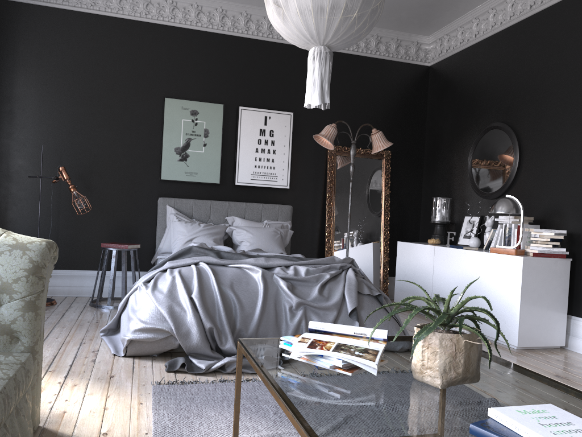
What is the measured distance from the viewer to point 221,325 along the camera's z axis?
3870 mm

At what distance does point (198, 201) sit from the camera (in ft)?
21.5

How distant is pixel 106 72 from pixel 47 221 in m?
1.99

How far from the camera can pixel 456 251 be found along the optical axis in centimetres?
566

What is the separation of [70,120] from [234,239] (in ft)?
8.19

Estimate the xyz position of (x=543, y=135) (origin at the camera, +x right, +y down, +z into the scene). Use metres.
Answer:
(2.69, -0.99, 5.36)

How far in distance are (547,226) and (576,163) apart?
710 mm

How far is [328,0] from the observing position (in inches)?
116

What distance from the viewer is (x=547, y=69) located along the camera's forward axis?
5.36 metres

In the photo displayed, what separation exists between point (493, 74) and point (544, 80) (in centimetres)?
88

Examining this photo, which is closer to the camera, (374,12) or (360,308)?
(374,12)

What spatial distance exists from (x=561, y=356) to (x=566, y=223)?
132 cm

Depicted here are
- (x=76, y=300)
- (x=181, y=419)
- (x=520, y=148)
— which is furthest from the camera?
(x=76, y=300)

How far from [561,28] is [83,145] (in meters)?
5.58

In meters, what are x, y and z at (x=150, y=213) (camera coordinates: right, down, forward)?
(-1.82, -0.19, 6.53)

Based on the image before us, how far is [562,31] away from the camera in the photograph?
5.18m

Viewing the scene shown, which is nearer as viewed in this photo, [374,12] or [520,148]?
[374,12]

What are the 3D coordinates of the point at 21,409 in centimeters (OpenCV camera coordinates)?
(-117, 78, 219)

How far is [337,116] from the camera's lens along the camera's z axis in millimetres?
7217

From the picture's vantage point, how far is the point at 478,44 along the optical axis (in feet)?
21.3

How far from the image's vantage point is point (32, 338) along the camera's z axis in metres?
2.42

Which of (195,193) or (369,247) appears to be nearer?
(195,193)

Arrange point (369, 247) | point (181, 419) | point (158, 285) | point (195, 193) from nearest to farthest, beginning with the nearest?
1. point (181, 419)
2. point (158, 285)
3. point (195, 193)
4. point (369, 247)
